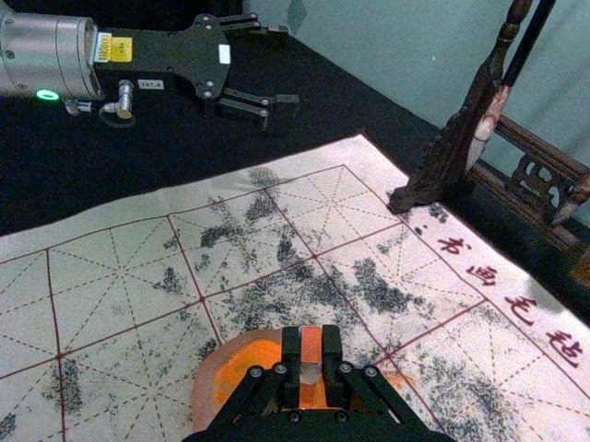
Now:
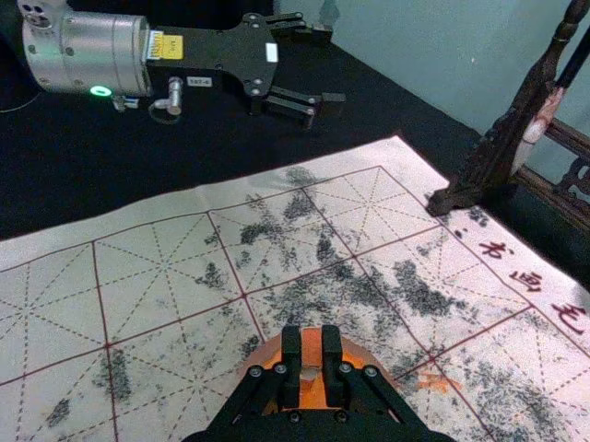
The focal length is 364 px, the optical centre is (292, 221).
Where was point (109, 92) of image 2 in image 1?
[56, 96]
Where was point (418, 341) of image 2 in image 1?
[376, 338]
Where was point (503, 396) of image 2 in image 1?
[455, 389]
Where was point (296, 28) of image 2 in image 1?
[251, 28]
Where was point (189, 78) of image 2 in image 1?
[140, 81]
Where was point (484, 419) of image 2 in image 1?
[436, 413]
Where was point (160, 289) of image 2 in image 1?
[116, 296]
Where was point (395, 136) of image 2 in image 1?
[359, 135]
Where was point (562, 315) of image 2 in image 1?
[515, 307]
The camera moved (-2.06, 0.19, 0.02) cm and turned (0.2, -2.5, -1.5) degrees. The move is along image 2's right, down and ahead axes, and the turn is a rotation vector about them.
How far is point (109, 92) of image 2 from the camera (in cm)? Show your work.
Match in image 1: (56, 96)
Lens distortion: small
Corrected for the turn = (56, 96) rotated by (-0.2, 2.5, 1.5) degrees = (81, 95)
Disparity in x = 81 − 109 = -28 px
Pixels from centre = 81 − 292 = -211 px
Depth = (focal length × move right − pixels from centre × move ahead) / disparity = (364 × (-2.06) − (-211) × 0.02) / (-28) = (-749.84 − (-4.22)) / (-28) = -745.62 / (-28) = 26.6 cm
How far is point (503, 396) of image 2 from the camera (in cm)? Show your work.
Match in image 1: (455, 389)
Lens distortion: small
Corrected for the turn = (455, 389) rotated by (-0.2, 2.5, 1.5) degrees = (470, 399)
Disparity in x = 470 − 503 = -33 px
Pixels from centre = 470 − 292 = 178 px
Depth = (focal length × move right − pixels from centre × move ahead) / disparity = (364 × (-2.06) − 178 × 0.02) / (-33) = (-749.84 − 3.56) / (-33) = -753.4 / (-33) = 22.8 cm
